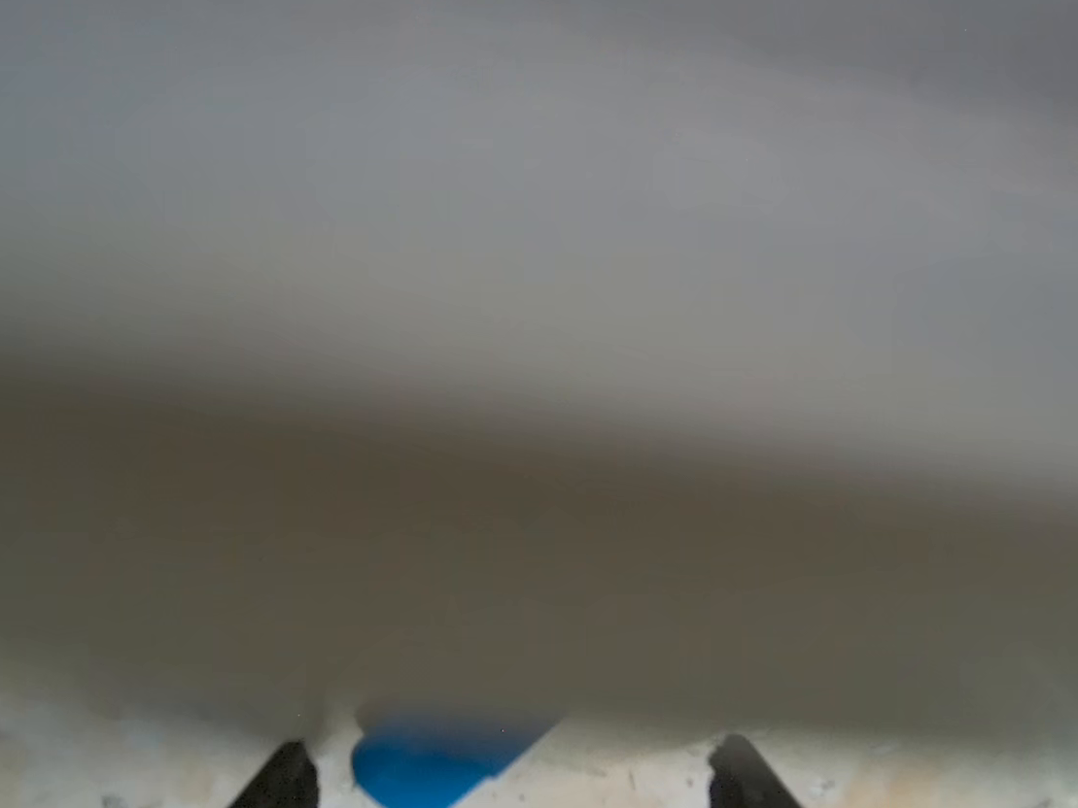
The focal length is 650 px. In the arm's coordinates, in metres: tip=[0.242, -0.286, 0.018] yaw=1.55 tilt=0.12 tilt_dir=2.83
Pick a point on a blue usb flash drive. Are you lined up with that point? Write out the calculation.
Blue usb flash drive: pixel (431, 772)
Where the gripper would land: (537, 731)
Error right in the image: about -0.017 m
Error up in the image: about -0.004 m
Image right, in the arm's axes = (cos(yaw), sin(yaw)) = (cos(1.55), sin(1.55)) = (0.021, 1.000)
Image up, in the arm's axes = (-sin(yaw), cos(yaw)) = (-1.000, 0.021)
Move = error right * image right + error up * image up = -0.017 * (0.021, 1.000) + (-0.004) * (-1.000, 0.021) = (0.004, -0.017) m
New position = tip + move = (0.242, -0.286) + (0.004, -0.017) = (0.246, -0.303) m
Length of the move = sqrt(0.004^2 + (-0.017)^2) = 0.017 m
Lined up (within 0.02 m)? 0.017 < 0.02, so yes
